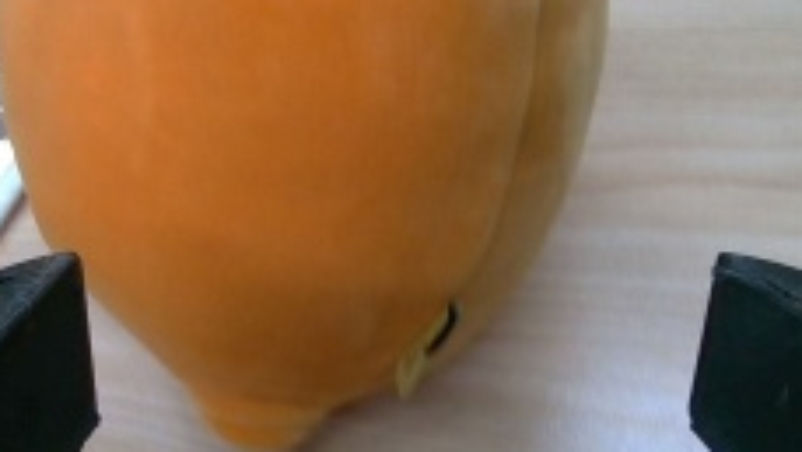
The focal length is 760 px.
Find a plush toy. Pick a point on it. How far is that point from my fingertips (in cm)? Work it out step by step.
Where the fingertips would meet: at (391, 310), depth ≈ 11.2 cm
Plush toy: at (306, 110), depth ≈ 10.0 cm
Ahead = object depth - fingertip depth = 10.0 - 11.2 = -1.2 cm
Right of the fingertips ≈ -1.2 cm
Down from the fingertips ≈ -2.7 cm
Straight-line distance = √(ahead² + right² + down²) = √((-1.2)² + (-1.2)² + (-2.7)²) = 3.2 cm
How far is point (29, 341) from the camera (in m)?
0.08
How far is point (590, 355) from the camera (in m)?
0.17
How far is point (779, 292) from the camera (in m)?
0.08
